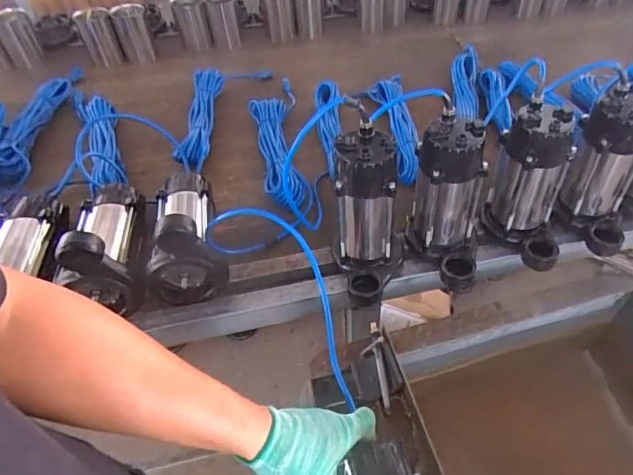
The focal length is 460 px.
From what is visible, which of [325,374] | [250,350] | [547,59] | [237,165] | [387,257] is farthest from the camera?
[250,350]

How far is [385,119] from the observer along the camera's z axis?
1050 millimetres

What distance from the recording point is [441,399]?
751mm

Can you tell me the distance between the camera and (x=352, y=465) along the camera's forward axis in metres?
0.497

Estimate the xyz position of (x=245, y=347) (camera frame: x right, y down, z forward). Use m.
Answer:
(-0.245, 0.384, 1.637)

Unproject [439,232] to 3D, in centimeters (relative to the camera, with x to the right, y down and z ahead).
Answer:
(20.6, -0.8, 74.5)

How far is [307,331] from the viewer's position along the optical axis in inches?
63.47

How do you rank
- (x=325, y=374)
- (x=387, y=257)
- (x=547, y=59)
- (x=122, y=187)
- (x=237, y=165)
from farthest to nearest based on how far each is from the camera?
1. (x=547, y=59)
2. (x=237, y=165)
3. (x=122, y=187)
4. (x=387, y=257)
5. (x=325, y=374)

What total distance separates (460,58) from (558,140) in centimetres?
58.5

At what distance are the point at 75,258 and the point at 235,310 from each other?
0.232 metres

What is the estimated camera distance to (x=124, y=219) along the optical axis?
802mm

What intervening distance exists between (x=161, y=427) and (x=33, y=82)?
1194 millimetres

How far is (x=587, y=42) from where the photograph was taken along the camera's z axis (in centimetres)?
136.0

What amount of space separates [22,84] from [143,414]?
1.214 meters

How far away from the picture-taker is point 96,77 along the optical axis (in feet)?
4.081

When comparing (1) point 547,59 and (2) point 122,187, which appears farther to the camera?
(1) point 547,59

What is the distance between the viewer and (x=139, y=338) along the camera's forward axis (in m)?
0.415

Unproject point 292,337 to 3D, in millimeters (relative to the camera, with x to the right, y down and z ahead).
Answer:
(-81, 349, 1617)

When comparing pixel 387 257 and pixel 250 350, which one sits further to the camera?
pixel 250 350

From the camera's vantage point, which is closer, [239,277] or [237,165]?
[239,277]

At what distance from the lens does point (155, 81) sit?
3.988ft

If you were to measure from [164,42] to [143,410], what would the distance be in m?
1.271

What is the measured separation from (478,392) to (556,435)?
0.136 metres
